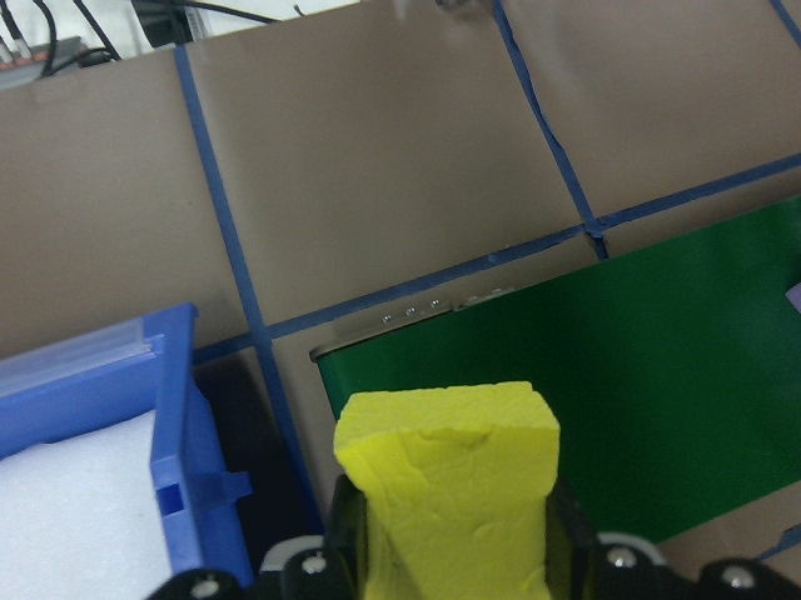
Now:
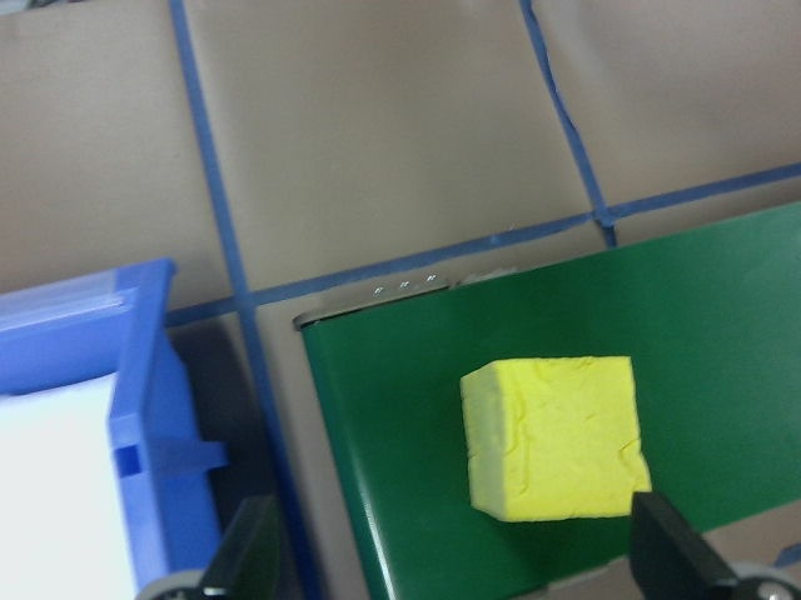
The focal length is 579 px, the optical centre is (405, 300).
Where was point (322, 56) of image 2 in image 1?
[317, 99]
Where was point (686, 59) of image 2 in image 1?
[662, 71]
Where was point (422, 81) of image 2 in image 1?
[412, 114]
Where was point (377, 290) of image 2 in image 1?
[385, 318]
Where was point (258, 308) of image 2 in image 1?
[274, 341]
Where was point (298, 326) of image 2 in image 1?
[314, 358]
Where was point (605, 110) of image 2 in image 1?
[588, 127]
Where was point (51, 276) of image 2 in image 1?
[81, 326]
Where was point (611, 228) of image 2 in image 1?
[601, 238]
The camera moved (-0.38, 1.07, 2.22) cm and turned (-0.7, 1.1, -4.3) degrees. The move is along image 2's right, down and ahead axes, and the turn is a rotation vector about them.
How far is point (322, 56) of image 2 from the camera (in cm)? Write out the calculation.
Match in image 1: (317, 99)
Lens distortion: small
With the camera's turn undone = (317, 99) rotated by (0.7, -1.1, 4.3) degrees = (321, 84)
Parallax in y = 84 − 56 = 28 px
Pixels from centre = 84 − 300 = -216 px
Depth = (focal length × move down − pixels from centre × move ahead) / parallax = (579 × 1.07 − (-216) × 2.22) / 28 = (619.53 − (-479.52)) / 28 = 1099.05 / 28 = 39.3 cm
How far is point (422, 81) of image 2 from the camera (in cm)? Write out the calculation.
Match in image 1: (412, 114)
Lens distortion: small
With the camera's turn undone = (412, 114) rotated by (0.7, -1.1, 4.3) degrees = (415, 107)
Parallax in y = 107 − 81 = 26 px
Pixels from centre = 107 − 300 = -193 px
Depth = (focal length × move down − pixels from centre × move ahead) / parallax = (579 × 1.07 − (-193) × 2.22) / 26 = (619.53 − (-428.46)) / 26 = 1047.99 / 26 = 40.3 cm
